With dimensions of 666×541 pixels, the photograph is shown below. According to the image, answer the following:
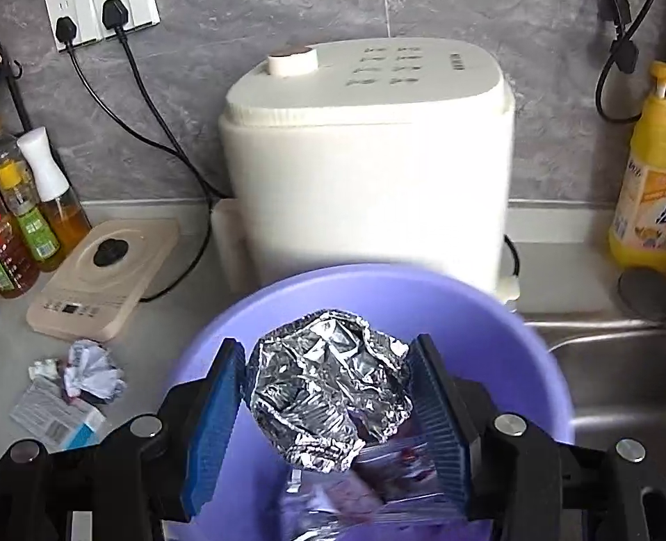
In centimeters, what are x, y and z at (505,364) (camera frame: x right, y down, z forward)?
(9.1, 5.1, 21.2)

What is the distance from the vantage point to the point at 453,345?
24.4cm

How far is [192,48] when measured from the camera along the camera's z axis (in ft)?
1.392

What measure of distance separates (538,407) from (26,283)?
67.5 centimetres

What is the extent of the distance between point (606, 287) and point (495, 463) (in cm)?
44.6

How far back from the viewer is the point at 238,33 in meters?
0.406

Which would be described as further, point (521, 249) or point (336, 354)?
point (521, 249)

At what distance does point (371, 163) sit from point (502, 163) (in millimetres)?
83

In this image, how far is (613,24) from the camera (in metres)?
0.315

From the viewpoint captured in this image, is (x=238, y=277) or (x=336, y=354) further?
(x=238, y=277)

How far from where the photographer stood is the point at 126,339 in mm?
451

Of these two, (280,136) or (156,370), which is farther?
(156,370)

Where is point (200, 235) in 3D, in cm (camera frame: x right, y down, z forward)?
(-18.9, -4.8, 58.9)

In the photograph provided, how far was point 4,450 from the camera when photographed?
0.333 meters

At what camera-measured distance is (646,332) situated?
0.367 meters

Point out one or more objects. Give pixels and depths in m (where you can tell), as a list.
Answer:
- crumpled foil ball (323,391): 0.112 m
- purple bin (212,343)
- crumpled paper (94,370): 0.348 m
- white cooker (366,161): 0.231 m
- blue-white packet (56,415): 0.348 m

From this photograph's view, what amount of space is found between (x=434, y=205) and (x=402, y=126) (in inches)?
2.07

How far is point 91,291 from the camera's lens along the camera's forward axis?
1.585 ft
